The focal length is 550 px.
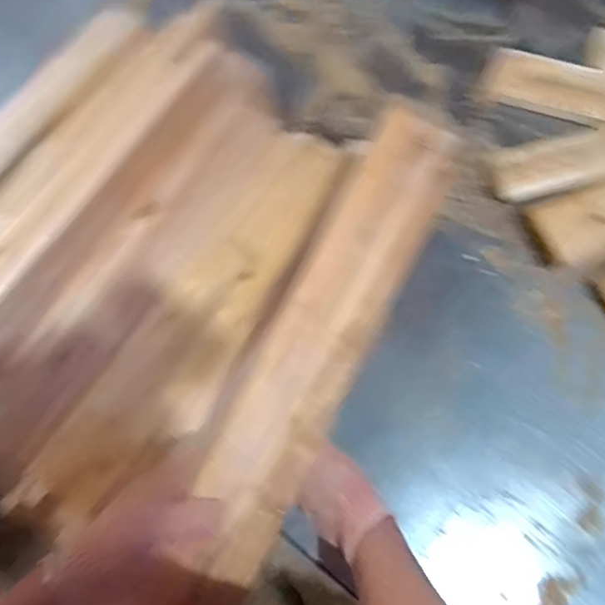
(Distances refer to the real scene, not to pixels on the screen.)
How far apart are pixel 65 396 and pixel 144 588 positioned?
0.841ft

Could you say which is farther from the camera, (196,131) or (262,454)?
(196,131)

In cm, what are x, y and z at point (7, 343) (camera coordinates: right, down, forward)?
(-32.0, 4.4, 60.7)

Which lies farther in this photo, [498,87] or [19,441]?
[498,87]

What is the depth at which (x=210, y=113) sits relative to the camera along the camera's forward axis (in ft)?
2.236

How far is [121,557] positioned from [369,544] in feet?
0.654

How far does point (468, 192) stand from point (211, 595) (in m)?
0.543

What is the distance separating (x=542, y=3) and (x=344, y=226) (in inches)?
24.30

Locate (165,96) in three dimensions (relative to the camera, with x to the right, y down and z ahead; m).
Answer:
(-0.159, -0.239, 0.641)

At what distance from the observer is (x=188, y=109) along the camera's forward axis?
65.5 centimetres

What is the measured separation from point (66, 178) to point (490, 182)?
20.23 inches

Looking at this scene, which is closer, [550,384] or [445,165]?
[445,165]

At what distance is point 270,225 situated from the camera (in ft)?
2.111

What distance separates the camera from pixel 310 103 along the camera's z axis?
0.790m

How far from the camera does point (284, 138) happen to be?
27.21 inches

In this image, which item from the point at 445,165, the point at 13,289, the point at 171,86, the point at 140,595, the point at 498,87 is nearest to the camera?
the point at 140,595

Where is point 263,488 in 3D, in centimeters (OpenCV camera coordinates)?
(-3.2, 15.2, 45.2)

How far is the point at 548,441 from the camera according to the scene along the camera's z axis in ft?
2.082

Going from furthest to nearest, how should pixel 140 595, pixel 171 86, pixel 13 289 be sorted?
1. pixel 171 86
2. pixel 13 289
3. pixel 140 595

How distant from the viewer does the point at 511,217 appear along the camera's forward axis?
2.292ft

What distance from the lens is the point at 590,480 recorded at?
2.018 ft

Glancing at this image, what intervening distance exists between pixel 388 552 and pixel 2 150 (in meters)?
0.757

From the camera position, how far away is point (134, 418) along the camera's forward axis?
0.582 m
